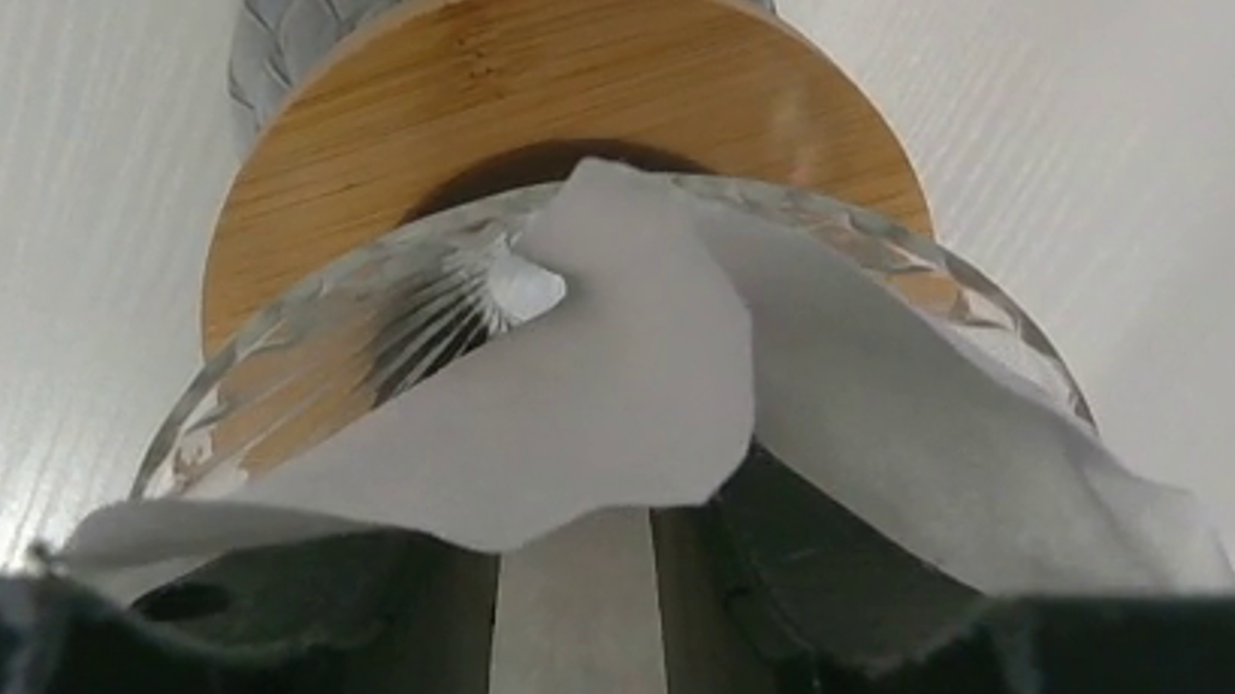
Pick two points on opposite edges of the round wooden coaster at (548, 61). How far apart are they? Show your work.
Real span ≈ 7.6 cm
Edges: (236, 179), (847, 78)
Apparent span = √((847 − 236)² + (179 − 78)²) = 619 px
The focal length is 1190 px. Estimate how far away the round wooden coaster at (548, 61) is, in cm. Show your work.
Distance = focal length × real span / apparent span = 1190 × 7.6 / 619 = 14.6 cm
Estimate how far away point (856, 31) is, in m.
0.254
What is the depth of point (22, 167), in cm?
24.8
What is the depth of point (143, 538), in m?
0.087
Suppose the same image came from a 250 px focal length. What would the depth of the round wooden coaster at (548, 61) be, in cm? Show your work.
Distance = focal length × real span / apparent span = 250 × 7.6 / 619 = 3.1 cm
